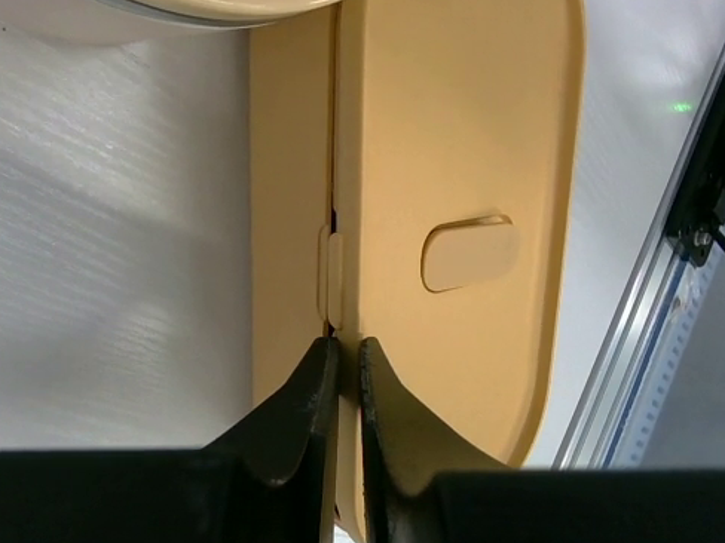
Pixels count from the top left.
What's the camera's distance to the lid @ x=468, y=146? Tell me briefly.
From the viewpoint of this photo, the lid @ x=468, y=146 is 16.4 cm away.

Roughly how much farther back than the surface at x=348, y=301 is the surface at x=535, y=140? Tell me briefly.
The difference in camera distance, the surface at x=535, y=140 minus the surface at x=348, y=301, is 4.7 cm.

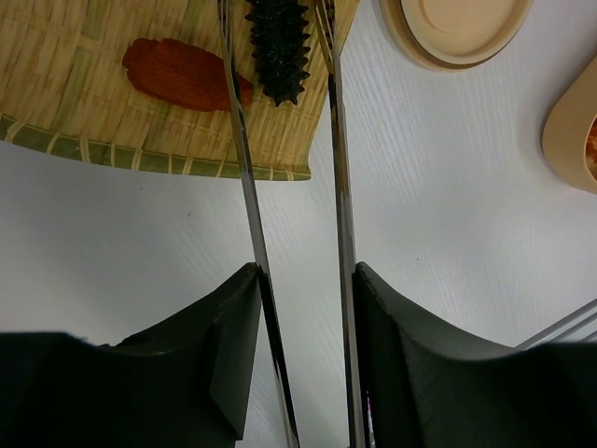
What's the camera's distance to the woven tray @ x=76, y=104? Tell me briefly.
From the viewpoint of this photo, the woven tray @ x=76, y=104 is 18.9 cm away.

Roughly how much farther back than the surface at x=154, y=77 is the surface at x=579, y=196? Tell me briefly.
The difference in camera distance, the surface at x=579, y=196 minus the surface at x=154, y=77, is 15.5 cm.

